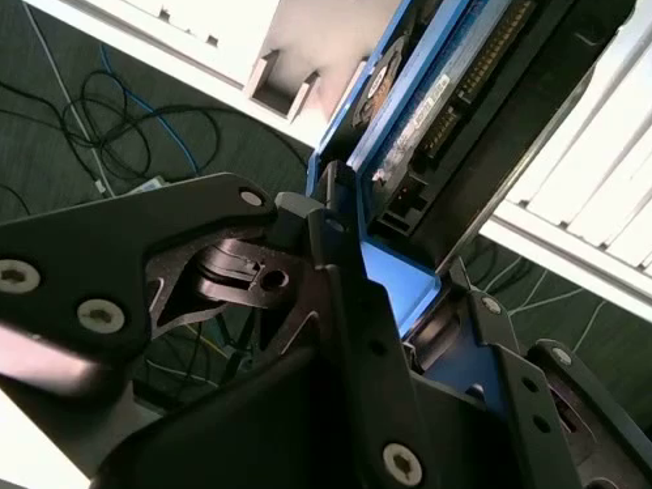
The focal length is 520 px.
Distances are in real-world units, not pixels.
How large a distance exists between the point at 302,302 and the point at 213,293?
1.9 cm

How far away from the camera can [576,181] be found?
409 millimetres

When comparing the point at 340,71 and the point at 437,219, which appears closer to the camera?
the point at 437,219

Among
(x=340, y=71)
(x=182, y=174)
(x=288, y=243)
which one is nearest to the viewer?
(x=288, y=243)

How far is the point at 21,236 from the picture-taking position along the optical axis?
0.243 feet

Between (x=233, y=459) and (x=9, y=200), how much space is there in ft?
5.389

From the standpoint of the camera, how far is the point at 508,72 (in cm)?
12.1

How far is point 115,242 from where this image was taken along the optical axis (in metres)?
0.082

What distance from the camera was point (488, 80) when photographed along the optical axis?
12.3 centimetres

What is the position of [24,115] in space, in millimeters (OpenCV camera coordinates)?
(-777, -332, 1329)

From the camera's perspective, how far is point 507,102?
0.124m

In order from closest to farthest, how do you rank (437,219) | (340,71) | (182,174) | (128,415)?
(128,415) → (437,219) → (340,71) → (182,174)

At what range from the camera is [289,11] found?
368mm

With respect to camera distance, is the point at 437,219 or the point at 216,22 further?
the point at 216,22

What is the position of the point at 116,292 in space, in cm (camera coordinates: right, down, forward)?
(-3.0, 0.7, 7.3)

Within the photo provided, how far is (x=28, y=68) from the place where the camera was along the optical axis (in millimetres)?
1274

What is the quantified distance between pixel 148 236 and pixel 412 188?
0.072 metres

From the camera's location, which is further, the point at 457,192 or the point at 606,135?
the point at 606,135

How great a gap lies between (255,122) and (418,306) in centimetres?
119.4

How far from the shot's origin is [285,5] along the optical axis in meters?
0.367

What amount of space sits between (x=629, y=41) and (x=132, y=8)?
0.360 metres

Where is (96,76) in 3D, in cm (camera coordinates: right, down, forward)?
(-56.1, -41.0, 126.3)

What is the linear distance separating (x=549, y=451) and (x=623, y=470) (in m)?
0.028
